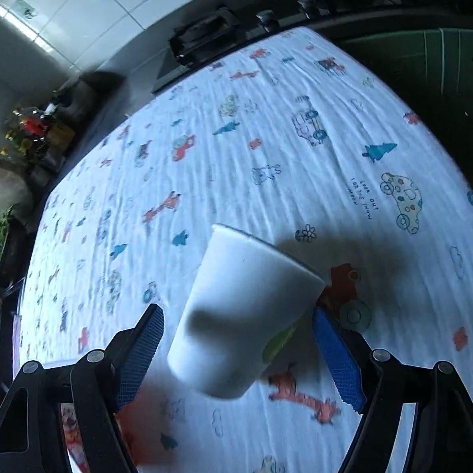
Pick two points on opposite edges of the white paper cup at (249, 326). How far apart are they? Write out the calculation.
Real span: about 5.6 cm
Edges: (189, 294), (282, 344)
Apparent span = sqrt((282 - 189)^2 + (344 - 294)^2) = 106 px
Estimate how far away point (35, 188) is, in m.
0.675
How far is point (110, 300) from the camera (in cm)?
24.7
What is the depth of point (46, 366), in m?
0.283
